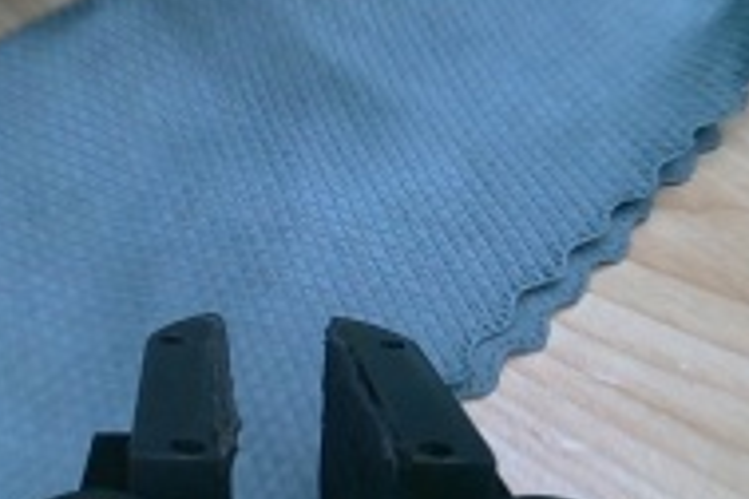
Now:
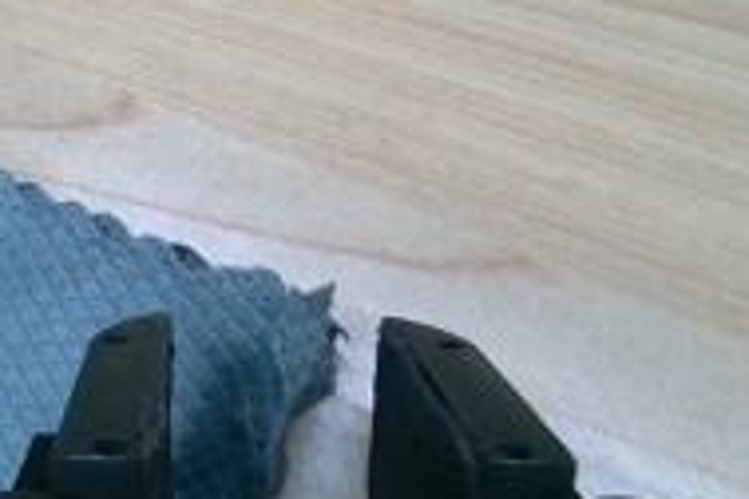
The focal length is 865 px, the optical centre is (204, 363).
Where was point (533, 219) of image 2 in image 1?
out of view
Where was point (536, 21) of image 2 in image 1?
out of view
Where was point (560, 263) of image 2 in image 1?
out of view
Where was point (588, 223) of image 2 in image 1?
out of view
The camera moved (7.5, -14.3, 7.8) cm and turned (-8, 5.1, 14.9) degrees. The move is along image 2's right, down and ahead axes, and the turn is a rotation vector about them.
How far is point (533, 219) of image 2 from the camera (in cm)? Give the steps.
In image 1: out of view, so can't triangulate
Depth by eye: about 12.5 cm
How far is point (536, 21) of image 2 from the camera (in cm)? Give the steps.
In image 1: out of view, so can't triangulate
Depth by eye: about 14.0 cm
